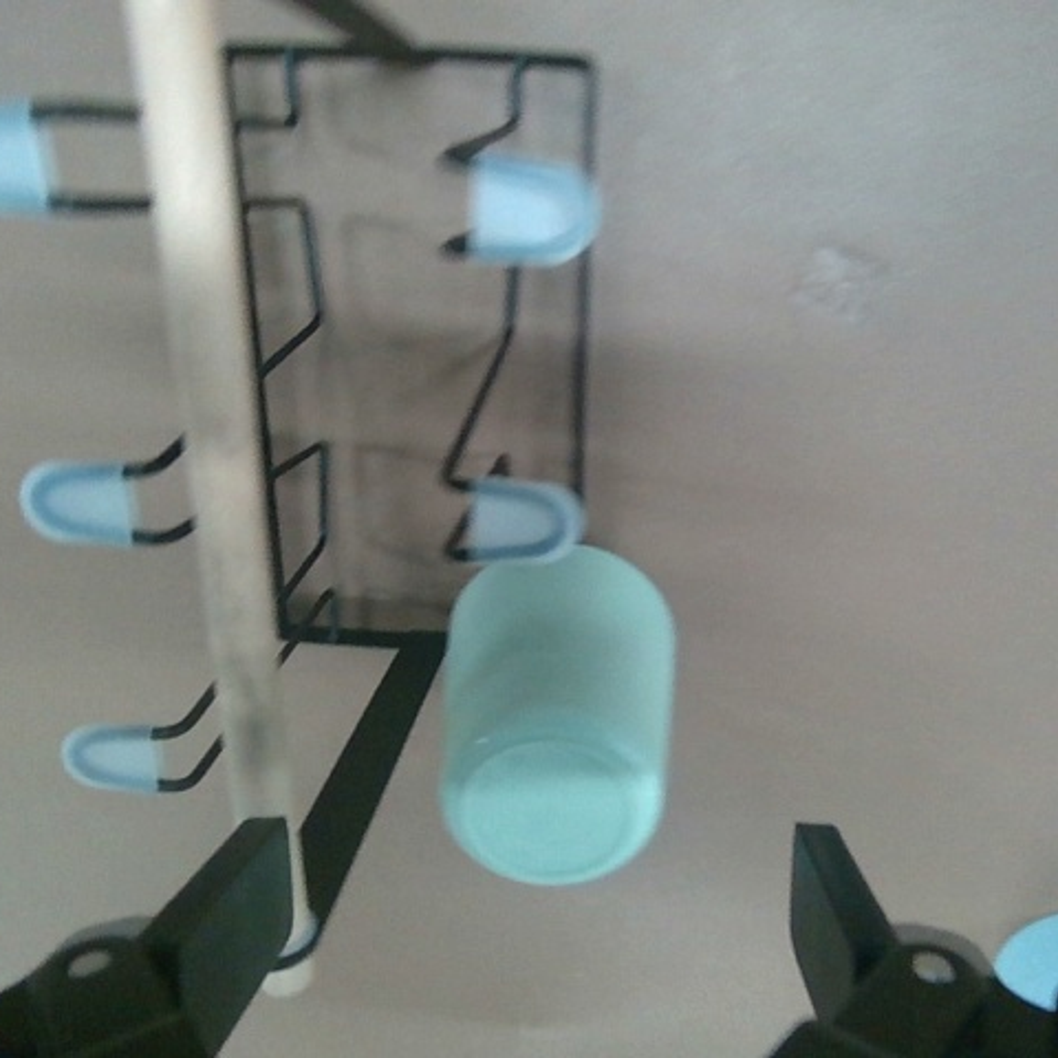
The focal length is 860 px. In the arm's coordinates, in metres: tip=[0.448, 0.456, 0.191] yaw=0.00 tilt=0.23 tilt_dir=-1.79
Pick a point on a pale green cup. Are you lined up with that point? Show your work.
Pale green cup: pixel (560, 660)
Spot straight below the gripper: (581, 638)
Error right in the picture ≈ -0.005 m
Error up in the picture ≈ -0.003 m
Picture right, in the arm's axes = (cos(yaw), sin(yaw)) = (cos(0.00), sin(0.00)) = (1.000, 0.000)
Picture up, in the arm's axes = (-sin(yaw), cos(yaw)) = (0.000, 1.000)
Move = error right × picture right + error up × picture up = -0.005 × (1.000, 0.000) + (-0.003) × (0.000, 1.000) = (-0.005, -0.003) m
Target = tip + move = (0.448, 0.456) + (-0.005, -0.003) = (0.443, 0.453) m
Length of the move = √((-0.005)² + (-0.003)²) = 0.006 m
Lined up (within 0.02 m)? 0.006 < 0.02, so yes
